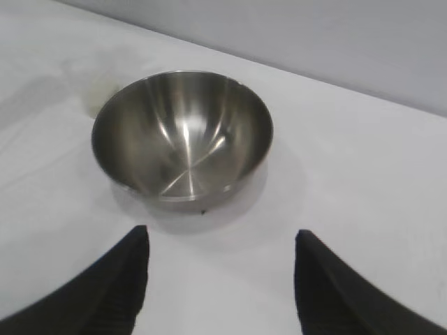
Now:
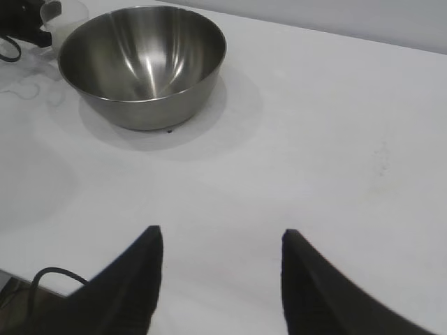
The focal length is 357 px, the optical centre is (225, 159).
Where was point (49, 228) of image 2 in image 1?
hidden
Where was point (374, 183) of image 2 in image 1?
[395, 225]
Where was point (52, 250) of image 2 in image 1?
hidden
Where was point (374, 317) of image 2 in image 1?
on the gripper
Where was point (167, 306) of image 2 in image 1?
out of view
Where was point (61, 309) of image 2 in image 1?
on the gripper
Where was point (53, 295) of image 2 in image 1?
out of view
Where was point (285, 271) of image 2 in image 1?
on the gripper
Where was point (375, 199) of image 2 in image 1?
[399, 243]
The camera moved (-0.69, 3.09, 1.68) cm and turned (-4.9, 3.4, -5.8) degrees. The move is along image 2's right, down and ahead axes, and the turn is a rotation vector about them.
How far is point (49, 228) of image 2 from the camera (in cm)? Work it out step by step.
Match in image 1: hidden, so can't triangulate
Depth by eye ≈ 37.8 cm
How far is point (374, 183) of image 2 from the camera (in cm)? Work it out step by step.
Match in image 1: (395, 225)
Lens distortion: small
With the camera's turn undone = (395, 225) rotated by (4.9, -3.4, 5.8) degrees = (362, 208)
Shift in y = 208 − 183 = 25 px
Pixels from centre = 208 − 159 = 49 px
Depth = (focal length × move down − pixels from centre × move ahead) / shift = (357 × 3.09 − 49 × 1.68) / 25 = (1103.13 − 82.32) / 25 = 1020.81 / 25 = 40.8 cm
